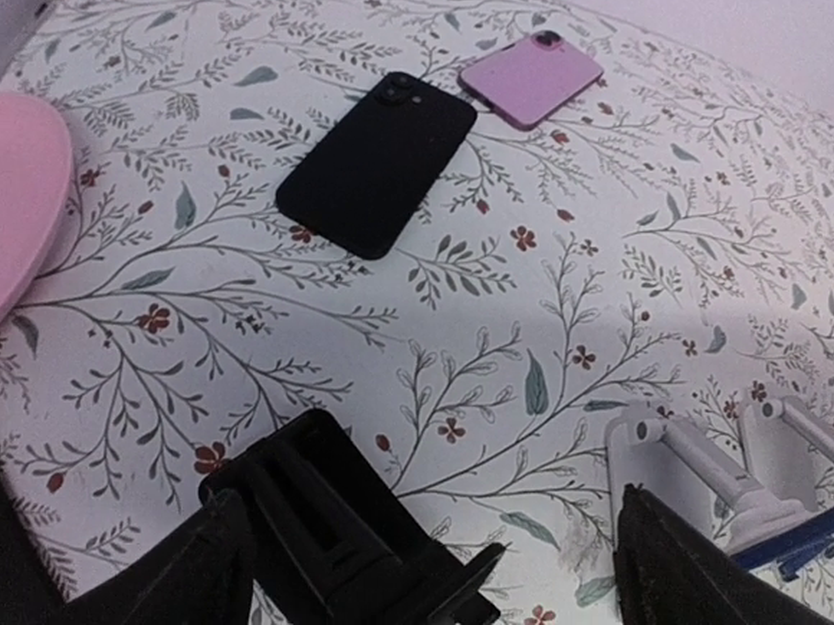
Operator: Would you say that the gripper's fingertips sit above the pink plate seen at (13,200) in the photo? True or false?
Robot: False.
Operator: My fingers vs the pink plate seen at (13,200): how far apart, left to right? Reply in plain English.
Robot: 239mm to the left to line up with the pink plate.
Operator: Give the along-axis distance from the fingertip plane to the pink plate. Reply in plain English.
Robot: The pink plate: 141mm.
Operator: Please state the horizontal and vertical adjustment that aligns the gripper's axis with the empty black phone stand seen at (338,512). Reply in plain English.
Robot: To line the gripper up with the empty black phone stand seen at (338,512) in its own frame, it should move 30mm to the left and 42mm down.
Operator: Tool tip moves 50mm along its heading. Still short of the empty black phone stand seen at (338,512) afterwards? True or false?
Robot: false
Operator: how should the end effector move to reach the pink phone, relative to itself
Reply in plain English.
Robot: 77mm to the right, 71mm up and 334mm forward.
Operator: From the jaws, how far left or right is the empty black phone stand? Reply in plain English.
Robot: 30mm to the left to line up with the empty black phone stand.
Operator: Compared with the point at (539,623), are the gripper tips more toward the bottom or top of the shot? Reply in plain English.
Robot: The gripper tips are closer to the top edge than the point at (539,623).
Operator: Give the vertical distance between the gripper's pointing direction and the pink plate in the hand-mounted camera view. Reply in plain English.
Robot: The pink plate is 36mm up.
